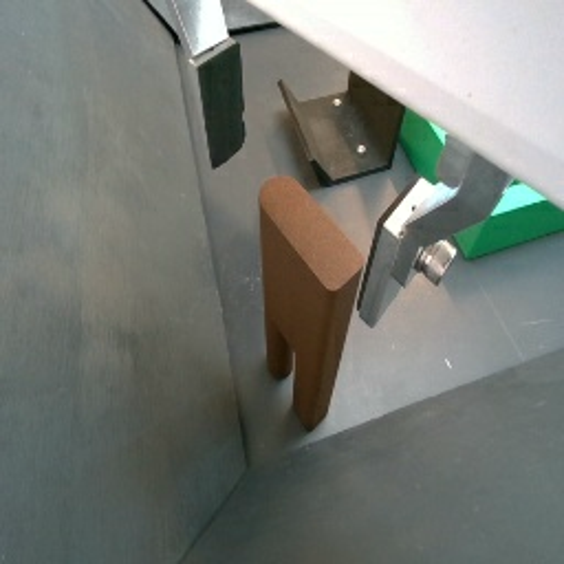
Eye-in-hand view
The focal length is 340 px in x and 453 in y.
Of the two, the spot at pixel <302, 168> and the spot at pixel <417, 419>, the farther is the spot at pixel <302, 168>.
Of the two, the spot at pixel <106, 199> and the spot at pixel <459, 540>, the farther is the spot at pixel <106, 199>.
In camera coordinates, the spot at pixel <324, 419> has a depth of 28 cm.
Comparing how far the spot at pixel <42, 331> and the spot at pixel <331, 298> are from the camera, the nearer is the spot at pixel <331, 298>.
Between the spot at pixel <106, 199> and the spot at pixel <331, 298>, the distance is 21 cm.
Between the spot at pixel <324, 419> and the spot at pixel <417, 419>, the distance is 7 cm.
Going straight from the spot at pixel <302, 168> to the spot at pixel <42, 331> covers 30 cm.
